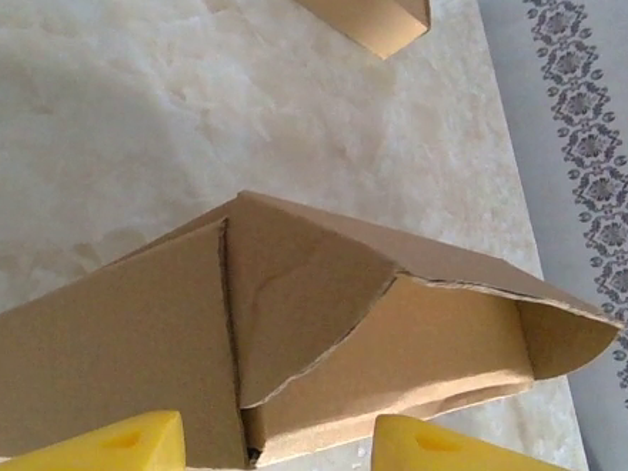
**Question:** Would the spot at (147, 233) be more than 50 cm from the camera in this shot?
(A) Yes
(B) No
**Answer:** (B)

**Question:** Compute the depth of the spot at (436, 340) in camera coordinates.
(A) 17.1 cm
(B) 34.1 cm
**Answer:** (A)

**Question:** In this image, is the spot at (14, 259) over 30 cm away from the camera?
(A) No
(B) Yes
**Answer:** (A)

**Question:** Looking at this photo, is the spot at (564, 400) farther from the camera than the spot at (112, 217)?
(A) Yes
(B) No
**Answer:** (A)

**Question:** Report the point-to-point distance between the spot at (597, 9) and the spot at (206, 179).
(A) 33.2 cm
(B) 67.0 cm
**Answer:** (B)

